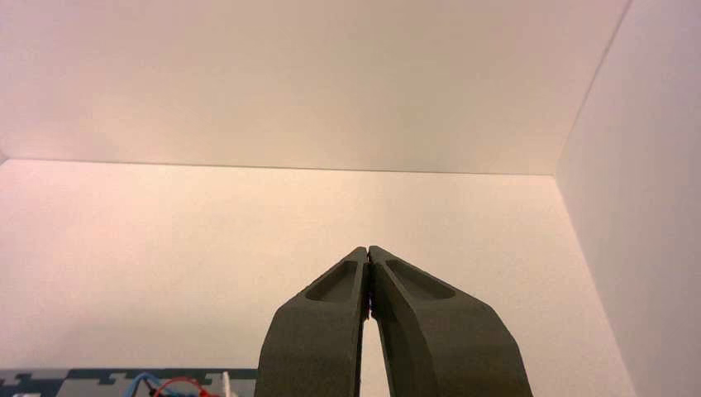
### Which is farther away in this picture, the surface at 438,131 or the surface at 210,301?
surface at 438,131

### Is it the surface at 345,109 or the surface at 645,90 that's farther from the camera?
surface at 345,109

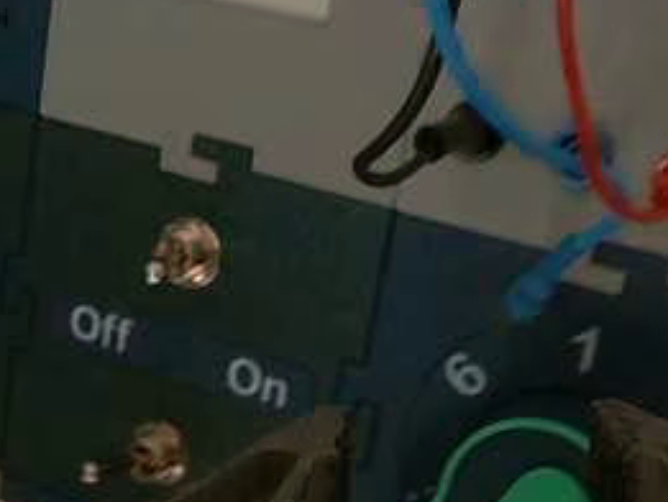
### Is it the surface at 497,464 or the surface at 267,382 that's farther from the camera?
surface at 267,382

